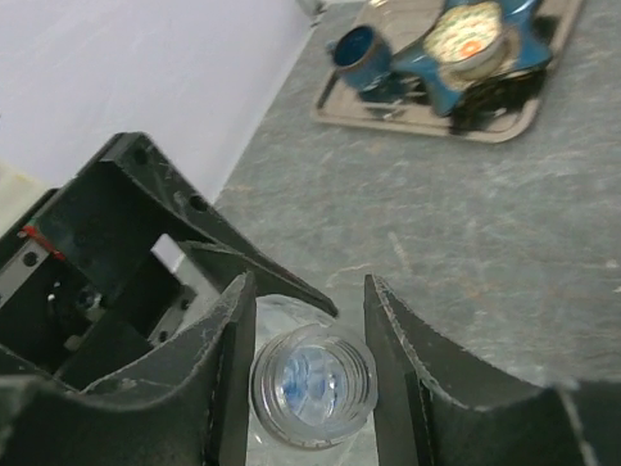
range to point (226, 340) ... 10 cm
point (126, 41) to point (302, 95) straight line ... 28 cm
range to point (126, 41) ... 74 cm
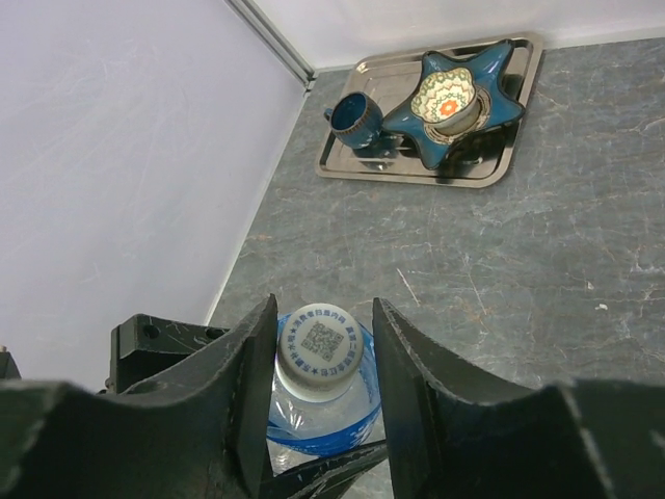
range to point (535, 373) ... 45 cm
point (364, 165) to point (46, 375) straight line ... 62 cm
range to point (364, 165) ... 70 cm
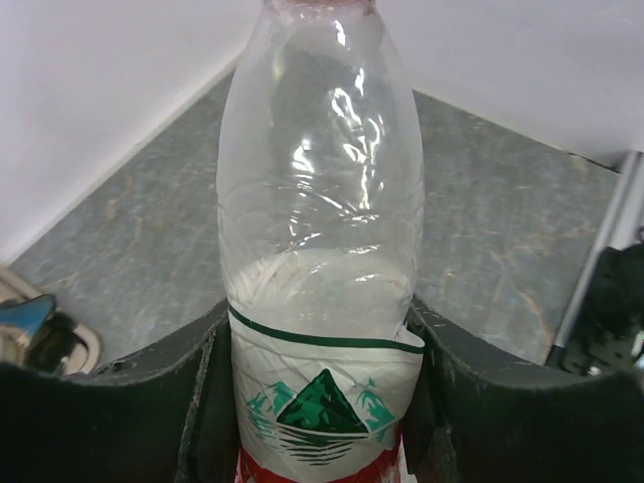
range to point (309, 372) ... 9 cm
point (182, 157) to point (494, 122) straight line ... 54 cm
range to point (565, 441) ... 4 cm
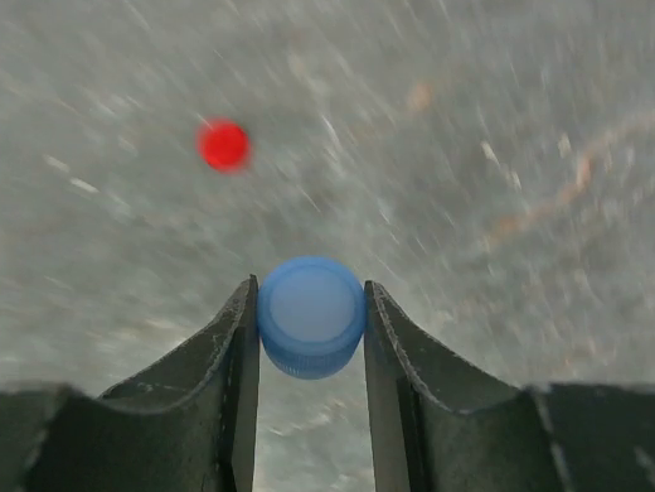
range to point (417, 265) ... 31 cm
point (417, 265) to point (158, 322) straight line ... 17 cm
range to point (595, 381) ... 29 cm
